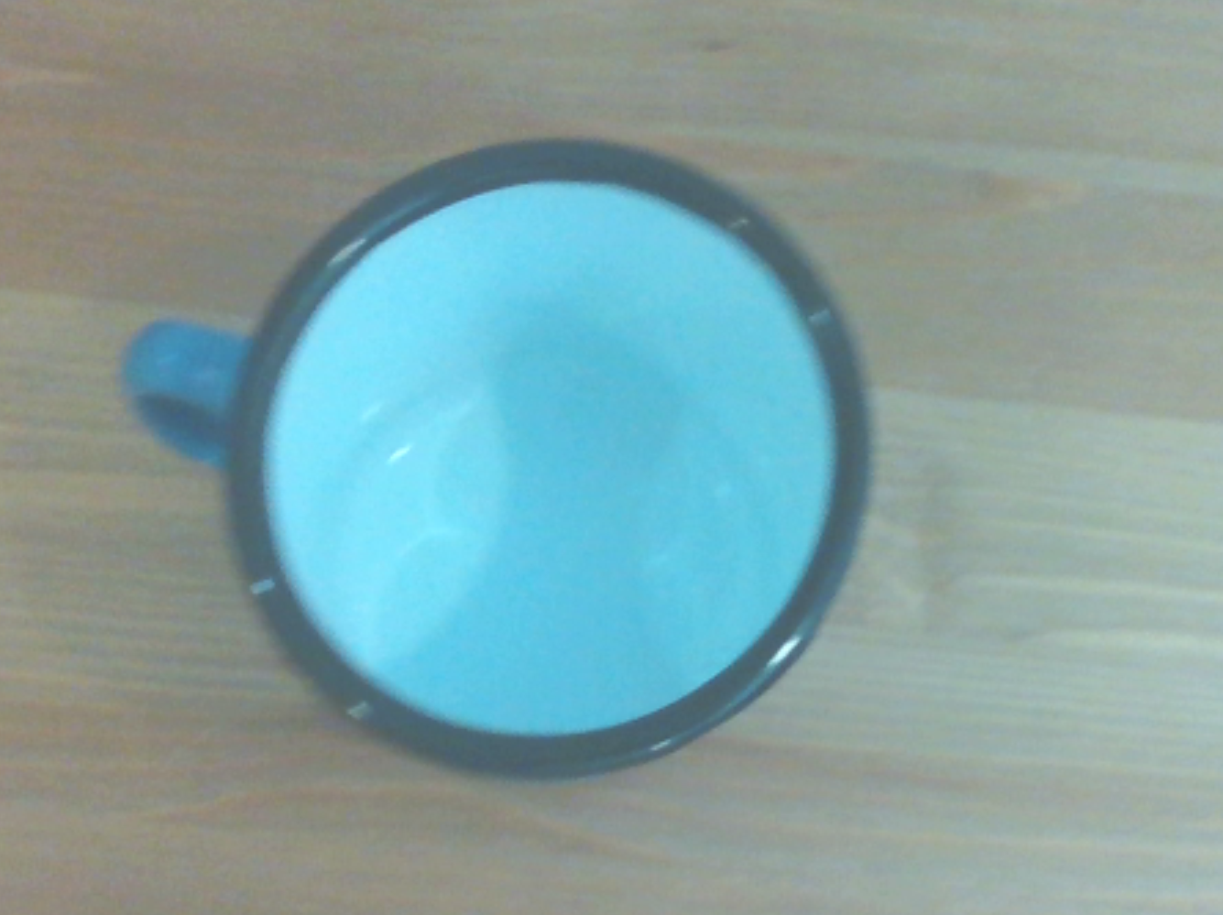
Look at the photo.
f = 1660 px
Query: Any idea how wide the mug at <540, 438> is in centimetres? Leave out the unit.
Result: 9.5
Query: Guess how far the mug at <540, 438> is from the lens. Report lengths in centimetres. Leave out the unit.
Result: 30.9
